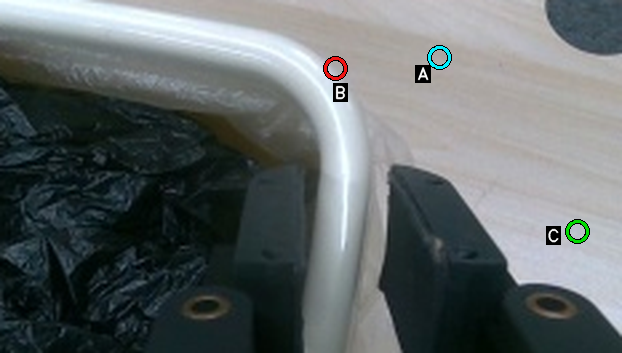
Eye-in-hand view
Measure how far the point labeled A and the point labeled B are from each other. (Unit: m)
That's roughly 0.049 m.
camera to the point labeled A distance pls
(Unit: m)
Maybe 0.276 m.
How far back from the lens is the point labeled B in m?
It's roughly 0.278 m from the lens.
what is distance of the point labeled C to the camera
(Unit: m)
Somewhere near 0.247 m.
